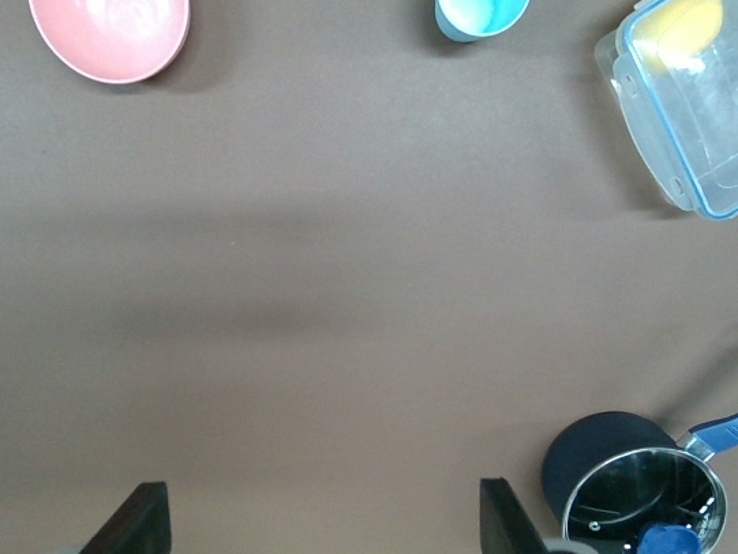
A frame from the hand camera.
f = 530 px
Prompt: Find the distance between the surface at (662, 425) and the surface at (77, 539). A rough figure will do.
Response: The distance of the surface at (662, 425) from the surface at (77, 539) is about 73 cm.

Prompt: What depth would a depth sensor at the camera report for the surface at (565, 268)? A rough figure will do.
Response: The scene depth at the surface at (565, 268) is 57 cm.

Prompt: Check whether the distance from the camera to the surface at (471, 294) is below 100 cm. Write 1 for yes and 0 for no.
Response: 1

